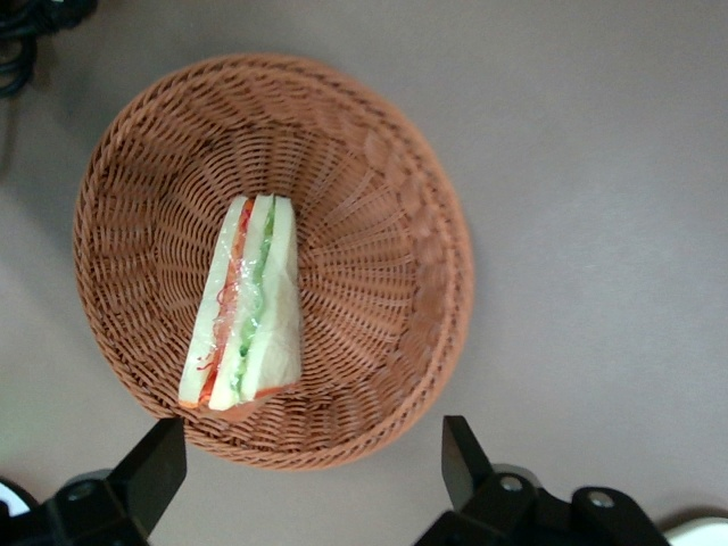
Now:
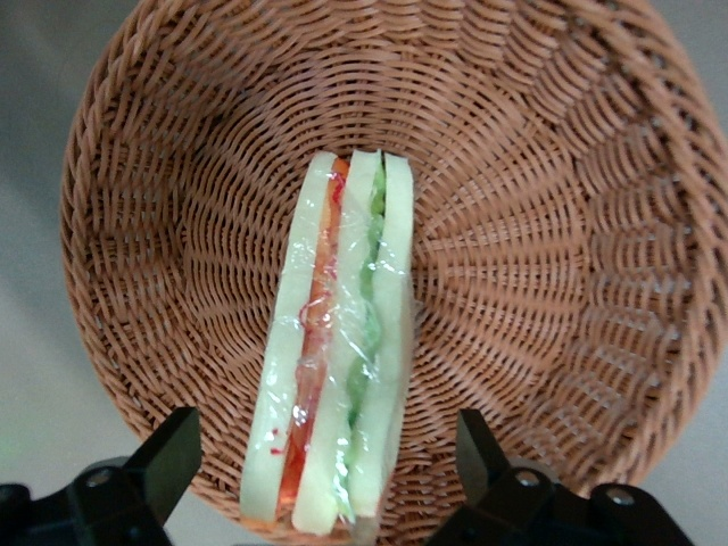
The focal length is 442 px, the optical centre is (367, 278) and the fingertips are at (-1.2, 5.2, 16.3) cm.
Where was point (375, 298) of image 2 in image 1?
[262, 284]
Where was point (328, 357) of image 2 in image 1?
[231, 318]
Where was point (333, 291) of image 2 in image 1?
[239, 281]
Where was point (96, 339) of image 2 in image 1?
[98, 324]
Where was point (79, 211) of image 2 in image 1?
[85, 240]
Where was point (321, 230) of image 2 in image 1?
[234, 245]
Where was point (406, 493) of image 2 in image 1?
[312, 421]
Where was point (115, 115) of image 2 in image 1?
[106, 179]
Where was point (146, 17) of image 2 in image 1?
[123, 122]
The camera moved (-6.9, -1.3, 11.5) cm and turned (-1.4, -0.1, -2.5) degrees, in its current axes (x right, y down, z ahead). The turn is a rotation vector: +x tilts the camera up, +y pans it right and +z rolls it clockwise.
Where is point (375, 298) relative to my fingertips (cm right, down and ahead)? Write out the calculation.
Same point in image 1: (262, 284)
Lens distortion: small
Without the rotation = (262, 284) rotated by (1.4, 0.1, 2.5) degrees = (263, 269)
Parallax in x = 263 - 375 = -112 px
Pixels from centre = 263 - 367 = -104 px
Depth = (focal length × move right - pixels from centre × move ahead) / parallax = (442 × (-6.9) - (-104) × 11.5) / (-112) = (-3049.8 - (-1196)) / (-112) = -1853.8 / (-112) = 16.6 cm
Right of the camera = (x - centre x) × depth / focal length = (375 - 367) × 16.6 / 442 = 0.3 cm
Down from the camera = (y - centre y) × depth / focal length = (298 - 278) × 16.6 / 442 = 0.8 cm
Offset = (right, down, depth) - fingertips = (0.3, 0.8, 16.6) - (-1.2, 5.2, 16.3) = (1.5, -4.4, 0.3) cm
Is that point where the fingertips would close? no
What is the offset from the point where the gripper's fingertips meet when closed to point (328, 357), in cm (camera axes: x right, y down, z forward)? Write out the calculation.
Same point in image 1: (231, 318)
Lens distortion: small
Without the rotation = (231, 318) rotated by (1.4, 0.1, 2.5) degrees = (231, 301)
Parallax in x = 231 - 328 = -97 px
Pixels from centre = 231 - 367 = -136 px
Depth = (focal length × move right - pixels from centre × move ahead) / parallax = (442 × (-6.9) - (-136) × 11.5) / (-97) = (-3049.8 - (-1564)) / (-97) = -1485.8 / (-97) = 15.3 cm
Right of the camera = (x - centre x) × depth / focal length = (328 - 367) × 15.3 / 442 = -1.4 cm
Down from the camera = (y - centre y) × depth / focal length = (357 - 278) × 15.3 / 442 = 2.7 cm
Offset = (right, down, depth) - fingertips = (-1.4, 2.7, 15.3) - (-1.2, 5.2, 16.3) = (-0.2, -2.5, -1.0) cm
Is that point where the fingertips would close? no
